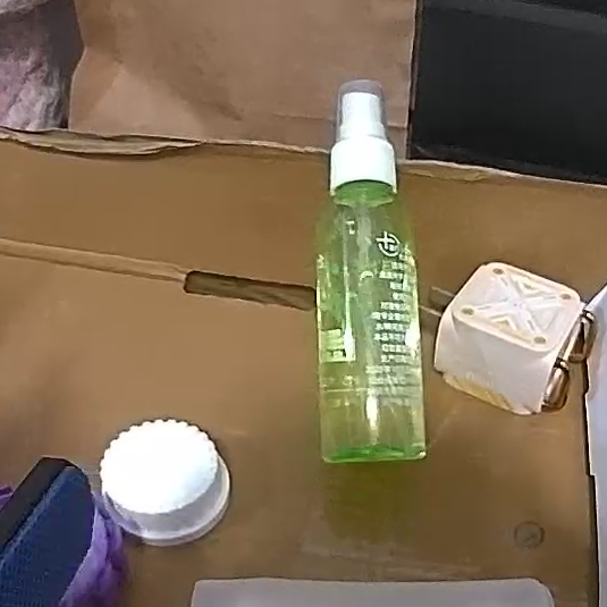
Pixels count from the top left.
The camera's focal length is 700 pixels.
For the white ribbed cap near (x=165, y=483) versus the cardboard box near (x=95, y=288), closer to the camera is the white ribbed cap.
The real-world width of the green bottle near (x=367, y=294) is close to 3 cm.
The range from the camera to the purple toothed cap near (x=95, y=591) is 16 cm.
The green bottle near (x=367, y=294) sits 21 cm from the camera.
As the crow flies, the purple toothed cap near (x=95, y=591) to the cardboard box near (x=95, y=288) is 15 cm.
